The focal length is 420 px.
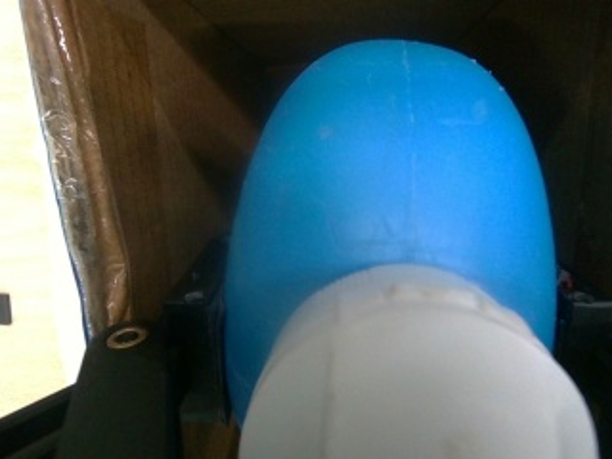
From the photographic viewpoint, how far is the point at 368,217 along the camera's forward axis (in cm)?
6.5

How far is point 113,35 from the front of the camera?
0.073 meters

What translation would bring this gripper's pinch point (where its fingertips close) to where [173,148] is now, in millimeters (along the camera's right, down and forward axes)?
(-42, -24, -27)

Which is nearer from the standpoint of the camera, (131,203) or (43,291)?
(131,203)

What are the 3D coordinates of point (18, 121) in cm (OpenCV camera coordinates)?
(-17.1, -6.4, 25.5)

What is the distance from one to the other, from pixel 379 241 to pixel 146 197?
0.041m

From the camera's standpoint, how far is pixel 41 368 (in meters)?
0.287

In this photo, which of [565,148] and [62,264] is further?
[62,264]

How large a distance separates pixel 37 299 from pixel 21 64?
0.475 feet

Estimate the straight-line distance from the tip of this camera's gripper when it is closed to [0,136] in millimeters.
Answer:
255

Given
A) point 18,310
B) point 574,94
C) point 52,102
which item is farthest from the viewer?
point 18,310

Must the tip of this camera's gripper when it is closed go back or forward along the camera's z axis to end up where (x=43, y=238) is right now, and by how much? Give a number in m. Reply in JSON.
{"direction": "forward", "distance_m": 0.155}

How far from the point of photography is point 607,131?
0.261 ft

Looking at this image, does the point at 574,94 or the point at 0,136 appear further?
the point at 0,136

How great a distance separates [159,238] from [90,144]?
0.021 metres

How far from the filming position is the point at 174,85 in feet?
0.283

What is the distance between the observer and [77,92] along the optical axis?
6.4 centimetres

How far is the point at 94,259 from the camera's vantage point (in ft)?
0.216

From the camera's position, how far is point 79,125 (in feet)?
0.213

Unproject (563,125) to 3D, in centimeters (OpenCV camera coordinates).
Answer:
(6.1, -2.5, 9.5)

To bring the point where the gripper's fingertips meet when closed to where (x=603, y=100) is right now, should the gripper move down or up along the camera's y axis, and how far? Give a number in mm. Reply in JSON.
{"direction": "up", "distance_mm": 34}

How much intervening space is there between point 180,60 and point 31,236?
235mm

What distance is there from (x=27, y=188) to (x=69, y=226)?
0.239 meters

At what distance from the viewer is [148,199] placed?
7.5 cm

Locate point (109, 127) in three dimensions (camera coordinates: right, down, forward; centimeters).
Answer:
(-3.3, -1.7, 7.2)

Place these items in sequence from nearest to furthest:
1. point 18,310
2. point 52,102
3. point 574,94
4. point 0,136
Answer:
point 52,102 < point 574,94 < point 0,136 < point 18,310

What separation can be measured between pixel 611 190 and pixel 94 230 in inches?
3.76
